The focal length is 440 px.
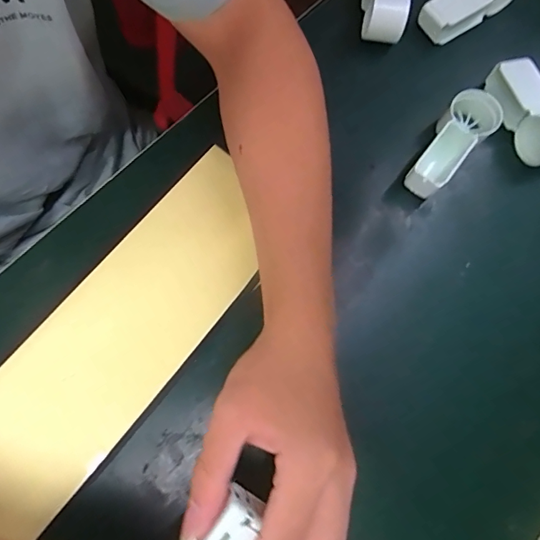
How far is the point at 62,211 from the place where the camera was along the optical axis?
42.0 cm

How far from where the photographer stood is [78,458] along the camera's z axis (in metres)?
0.35

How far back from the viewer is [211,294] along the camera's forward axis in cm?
39.1

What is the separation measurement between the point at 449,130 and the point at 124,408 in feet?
1.15

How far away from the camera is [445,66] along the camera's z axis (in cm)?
40.7

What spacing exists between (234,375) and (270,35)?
227 mm

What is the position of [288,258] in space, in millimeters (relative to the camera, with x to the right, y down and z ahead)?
(10, -9, 293)

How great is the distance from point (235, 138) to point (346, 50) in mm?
168

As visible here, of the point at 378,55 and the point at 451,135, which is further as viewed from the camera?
the point at 378,55

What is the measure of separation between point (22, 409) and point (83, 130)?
23.4 cm

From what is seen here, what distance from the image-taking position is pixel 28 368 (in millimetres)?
346

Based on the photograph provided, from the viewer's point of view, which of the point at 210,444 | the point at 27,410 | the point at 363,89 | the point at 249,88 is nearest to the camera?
the point at 210,444

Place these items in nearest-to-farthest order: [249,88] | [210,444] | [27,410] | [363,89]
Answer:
[210,444] < [249,88] < [27,410] < [363,89]

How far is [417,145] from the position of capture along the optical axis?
0.39 m

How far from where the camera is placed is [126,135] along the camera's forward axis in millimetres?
478

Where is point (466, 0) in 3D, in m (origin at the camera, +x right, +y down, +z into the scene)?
(0.173, -0.240, 0.391)

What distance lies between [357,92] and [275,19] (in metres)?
0.12

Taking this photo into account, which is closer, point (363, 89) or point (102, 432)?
point (102, 432)

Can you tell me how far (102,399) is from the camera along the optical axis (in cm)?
36.7

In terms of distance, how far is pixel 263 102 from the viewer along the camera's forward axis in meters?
0.30

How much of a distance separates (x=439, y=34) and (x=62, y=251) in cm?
38.4

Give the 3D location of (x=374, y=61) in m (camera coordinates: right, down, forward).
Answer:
(0.094, -0.193, 0.401)

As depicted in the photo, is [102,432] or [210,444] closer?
[210,444]
